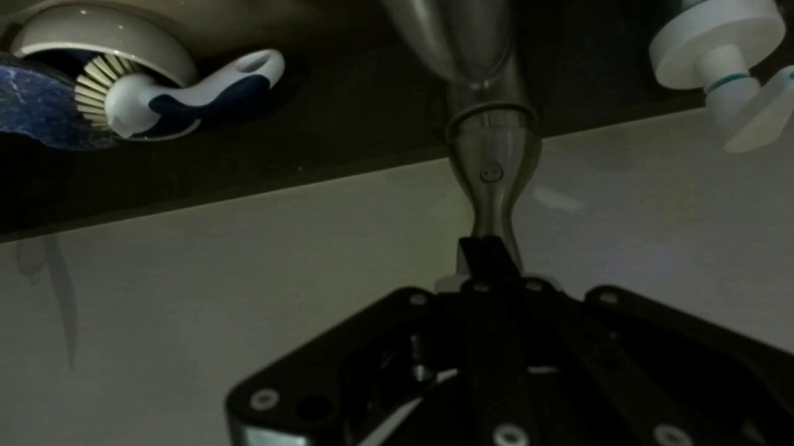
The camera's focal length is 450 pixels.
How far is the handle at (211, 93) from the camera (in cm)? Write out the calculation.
True size ≈ 10.6 cm
Edges: (155, 112), (284, 69)
Apparent size = √((284 − 155)² + (112 − 69)²) = 136 px
Distance from the camera = focal length × true size / apparent size = 450 × 10.6 / 136 = 35.1 cm
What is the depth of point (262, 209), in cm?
41.1
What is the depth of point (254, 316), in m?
0.38
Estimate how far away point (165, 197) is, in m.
0.43
